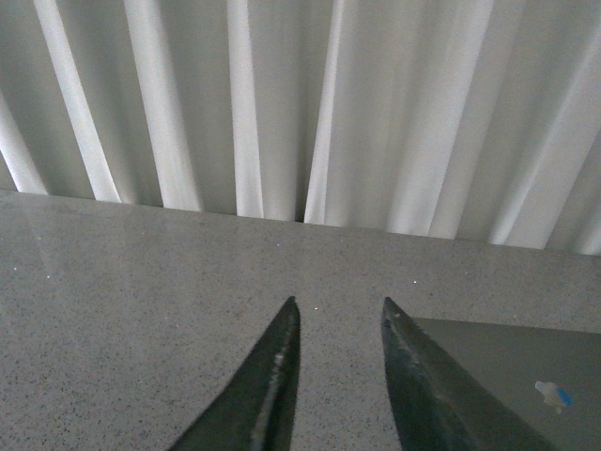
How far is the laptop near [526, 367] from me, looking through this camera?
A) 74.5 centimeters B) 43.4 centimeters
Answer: B) 43.4 centimeters
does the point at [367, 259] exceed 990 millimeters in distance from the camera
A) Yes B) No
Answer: B) No
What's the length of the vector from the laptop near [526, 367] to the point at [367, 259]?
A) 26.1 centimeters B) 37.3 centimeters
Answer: A) 26.1 centimeters
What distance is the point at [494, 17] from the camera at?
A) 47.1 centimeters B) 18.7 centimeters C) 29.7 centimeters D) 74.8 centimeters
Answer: A) 47.1 centimeters
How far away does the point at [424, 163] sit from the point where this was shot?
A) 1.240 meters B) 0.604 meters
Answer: B) 0.604 meters
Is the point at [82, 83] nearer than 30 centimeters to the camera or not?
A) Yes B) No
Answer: B) No
